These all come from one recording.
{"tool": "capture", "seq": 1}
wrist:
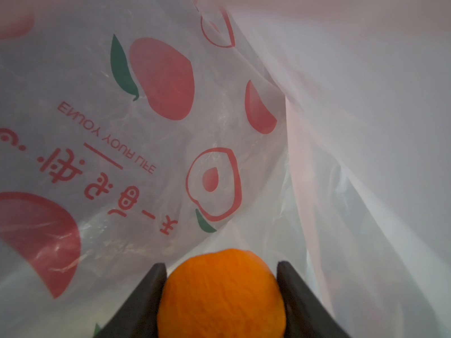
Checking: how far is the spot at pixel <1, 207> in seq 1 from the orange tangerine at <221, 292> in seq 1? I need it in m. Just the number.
0.12

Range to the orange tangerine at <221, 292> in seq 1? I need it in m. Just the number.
0.07

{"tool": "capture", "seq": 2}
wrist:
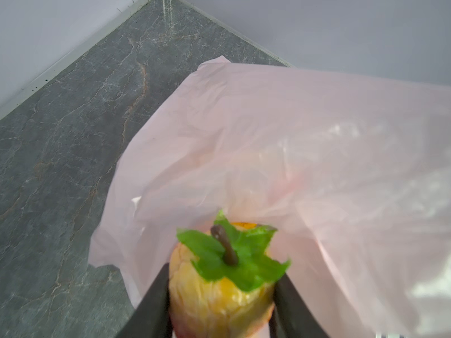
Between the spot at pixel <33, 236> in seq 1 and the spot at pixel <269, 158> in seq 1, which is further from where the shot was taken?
spot at pixel <269, 158> in seq 1

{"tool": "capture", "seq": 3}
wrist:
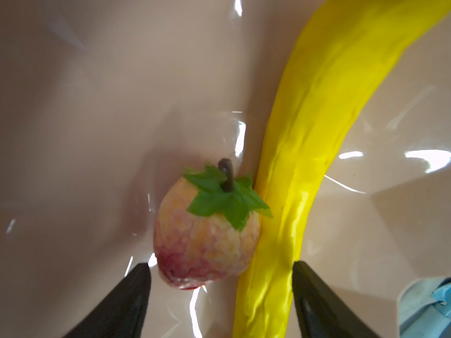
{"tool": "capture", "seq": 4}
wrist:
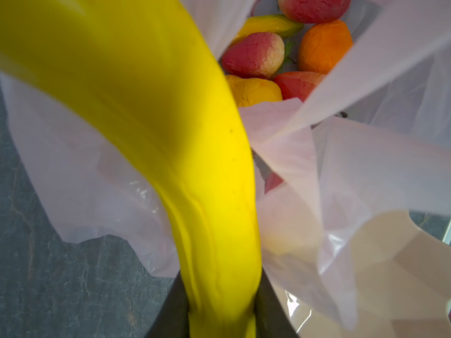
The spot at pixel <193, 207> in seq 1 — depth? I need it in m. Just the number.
0.16

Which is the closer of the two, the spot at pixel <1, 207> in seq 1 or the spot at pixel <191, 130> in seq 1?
spot at pixel <1, 207> in seq 1

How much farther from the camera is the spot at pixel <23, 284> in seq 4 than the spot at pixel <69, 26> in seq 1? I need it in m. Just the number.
0.17

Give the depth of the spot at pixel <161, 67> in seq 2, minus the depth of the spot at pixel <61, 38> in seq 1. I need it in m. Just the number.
0.30

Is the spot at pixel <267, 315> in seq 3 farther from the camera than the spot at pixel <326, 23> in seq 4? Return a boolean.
False

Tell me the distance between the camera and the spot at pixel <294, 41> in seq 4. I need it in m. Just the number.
0.24

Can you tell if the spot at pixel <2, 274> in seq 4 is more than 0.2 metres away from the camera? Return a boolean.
True

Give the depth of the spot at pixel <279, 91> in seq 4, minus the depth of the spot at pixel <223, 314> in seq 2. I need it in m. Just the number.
0.14

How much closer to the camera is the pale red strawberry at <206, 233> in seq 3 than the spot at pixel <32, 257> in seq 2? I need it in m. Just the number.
0.18

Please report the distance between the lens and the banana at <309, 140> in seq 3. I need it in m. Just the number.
0.08

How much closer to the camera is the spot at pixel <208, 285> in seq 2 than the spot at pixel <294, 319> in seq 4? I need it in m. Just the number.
0.18

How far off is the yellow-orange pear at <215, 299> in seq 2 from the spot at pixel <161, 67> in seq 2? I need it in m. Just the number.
0.44

